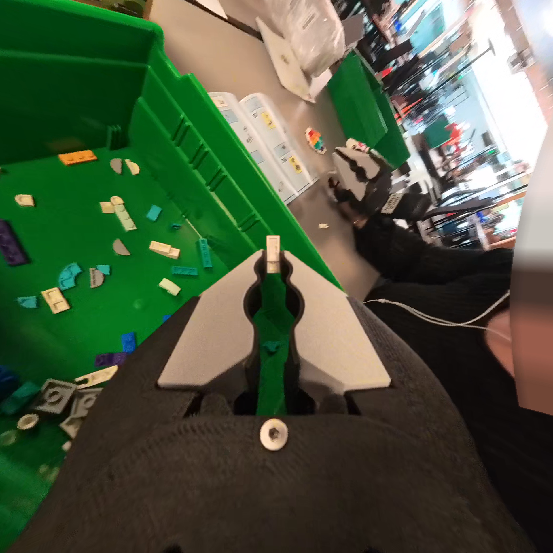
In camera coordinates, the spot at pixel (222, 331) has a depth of 0.08 m.
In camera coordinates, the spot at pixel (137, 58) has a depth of 0.17 m.
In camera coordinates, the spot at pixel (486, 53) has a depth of 4.29 m.
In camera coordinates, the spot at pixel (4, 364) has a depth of 0.13 m.
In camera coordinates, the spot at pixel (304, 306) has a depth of 0.09 m.
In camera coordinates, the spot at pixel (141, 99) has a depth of 0.19 m.
